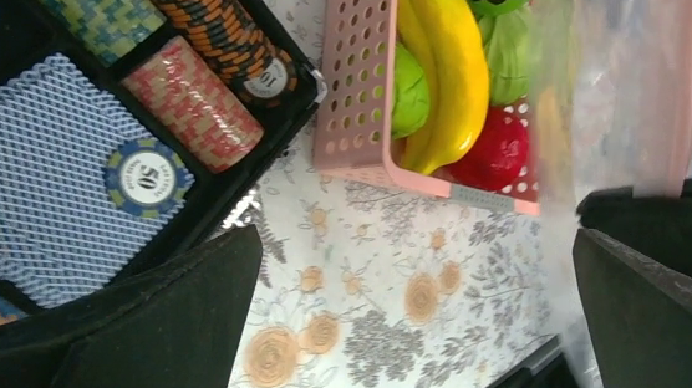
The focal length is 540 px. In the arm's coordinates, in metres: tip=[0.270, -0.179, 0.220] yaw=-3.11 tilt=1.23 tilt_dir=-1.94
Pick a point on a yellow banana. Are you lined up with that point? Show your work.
Yellow banana: at (436, 0)
Where the gripper would land if lowered vertically: (128, 251)
Offset right in the picture ≈ 0.135 m
Offset up in the picture ≈ 0.162 m
Picture right, in the arm's axes = (cos(yaw), sin(yaw)) = (cos(-3.11), sin(-3.11)) = (-1.000, -0.032)
Picture up, in the arm's axes = (-sin(yaw), cos(yaw)) = (0.032, -1.000)
Move = offset right * picture right + offset up * picture up = 0.135 * (-1.000, -0.032) + 0.162 * (0.032, -1.000) = (-0.130, -0.166) m
Target = tip + move = (0.270, -0.179) + (-0.130, -0.166) = (0.140, -0.345) m
Distance to move = sqrt((-0.130)^2 + (-0.166)^2) = 0.211 m
Lined up (within 0.02 m)? 0.211 >= 0.02, so no
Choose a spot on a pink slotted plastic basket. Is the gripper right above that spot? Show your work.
Pink slotted plastic basket: at (355, 147)
Where the gripper would land if lowered vertically: (128, 251)
Offset right in the picture ≈ 0.110 m
Offset up in the picture ≈ 0.068 m
Picture right, in the arm's axes = (cos(yaw), sin(yaw)) = (cos(-3.11), sin(-3.11)) = (-1.000, -0.032)
Picture up, in the arm's axes = (-sin(yaw), cos(yaw)) = (0.032, -1.000)
Move = offset right * picture right + offset up * picture up = 0.110 * (-1.000, -0.032) + 0.068 * (0.032, -1.000) = (-0.108, -0.072) m
Target = tip + move = (0.270, -0.179) + (-0.108, -0.072) = (0.162, -0.251) m
Distance to move = sqrt((-0.108)^2 + (-0.072)^2) = 0.130 m
Lined up (within 0.02 m)? 0.130 >= 0.02, so no
